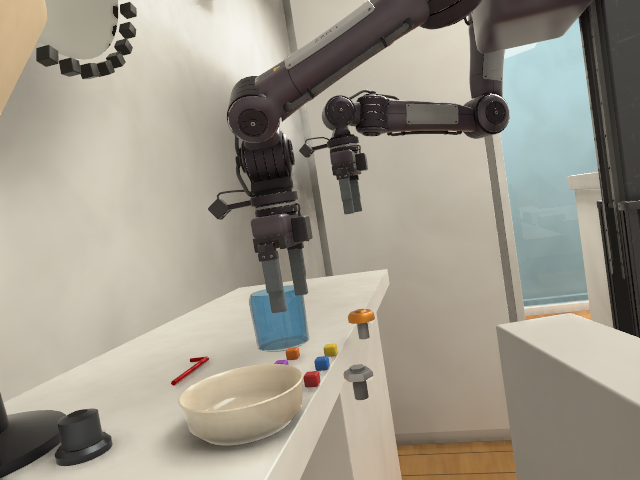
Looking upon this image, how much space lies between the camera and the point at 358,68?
74.85 inches

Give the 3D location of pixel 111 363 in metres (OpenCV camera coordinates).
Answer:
(-0.385, 0.228, 0.908)

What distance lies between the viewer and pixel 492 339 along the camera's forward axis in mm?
1883

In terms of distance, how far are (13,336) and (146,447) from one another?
749mm

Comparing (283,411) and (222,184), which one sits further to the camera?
(222,184)

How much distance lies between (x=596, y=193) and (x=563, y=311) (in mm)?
1644

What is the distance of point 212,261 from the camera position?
2081 mm

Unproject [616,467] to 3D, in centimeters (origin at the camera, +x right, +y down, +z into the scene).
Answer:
(14.6, 11.2, 24.2)

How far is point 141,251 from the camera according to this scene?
62.74 inches

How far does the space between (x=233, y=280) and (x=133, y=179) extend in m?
0.789

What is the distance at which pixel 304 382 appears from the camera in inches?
24.37

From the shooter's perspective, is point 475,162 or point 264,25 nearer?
point 475,162

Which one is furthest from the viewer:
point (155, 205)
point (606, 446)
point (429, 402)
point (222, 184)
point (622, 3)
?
point (222, 184)

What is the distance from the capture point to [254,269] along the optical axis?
2.536 metres

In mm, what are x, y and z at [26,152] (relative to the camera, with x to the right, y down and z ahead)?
(-710, -212, 1190)

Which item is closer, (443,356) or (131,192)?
(131,192)

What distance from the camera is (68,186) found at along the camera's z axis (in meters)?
1.312

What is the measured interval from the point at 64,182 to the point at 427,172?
1236mm

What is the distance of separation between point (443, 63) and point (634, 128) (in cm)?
108.1

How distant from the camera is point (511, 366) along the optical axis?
0.357 meters

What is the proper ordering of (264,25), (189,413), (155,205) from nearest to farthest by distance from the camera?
(189,413) → (155,205) → (264,25)

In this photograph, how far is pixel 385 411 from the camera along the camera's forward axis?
145.8 centimetres

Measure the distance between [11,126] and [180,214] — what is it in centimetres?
76.1
